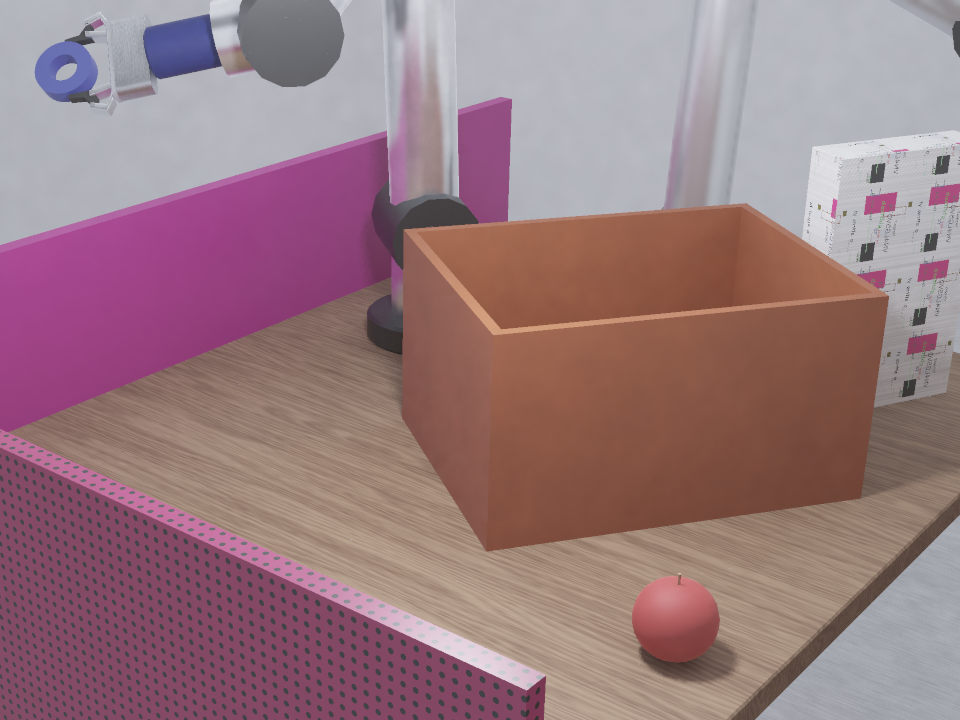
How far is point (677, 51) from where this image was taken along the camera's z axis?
4094mm

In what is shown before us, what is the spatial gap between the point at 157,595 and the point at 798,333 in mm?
667

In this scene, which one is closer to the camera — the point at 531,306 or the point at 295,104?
the point at 531,306

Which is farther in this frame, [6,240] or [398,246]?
[6,240]

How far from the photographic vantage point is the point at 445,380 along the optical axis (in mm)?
1532

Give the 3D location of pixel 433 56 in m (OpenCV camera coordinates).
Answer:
(-0.053, -0.344, 1.759)

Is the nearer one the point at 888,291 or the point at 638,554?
the point at 638,554

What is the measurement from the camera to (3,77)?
13.334 ft

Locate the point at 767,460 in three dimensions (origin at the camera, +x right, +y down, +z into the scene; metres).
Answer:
(0.281, 0.098, 1.517)

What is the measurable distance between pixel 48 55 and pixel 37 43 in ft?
8.15

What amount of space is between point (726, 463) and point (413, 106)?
574mm

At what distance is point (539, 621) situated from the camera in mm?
1349

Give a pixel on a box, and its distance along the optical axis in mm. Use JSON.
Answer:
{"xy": [896, 246], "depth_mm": 1696}

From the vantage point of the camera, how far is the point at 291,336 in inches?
75.77

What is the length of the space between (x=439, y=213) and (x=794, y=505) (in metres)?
0.55

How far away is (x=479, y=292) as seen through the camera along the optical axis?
65.89 inches

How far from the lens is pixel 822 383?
59.10 inches

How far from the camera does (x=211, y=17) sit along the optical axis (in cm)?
164.3
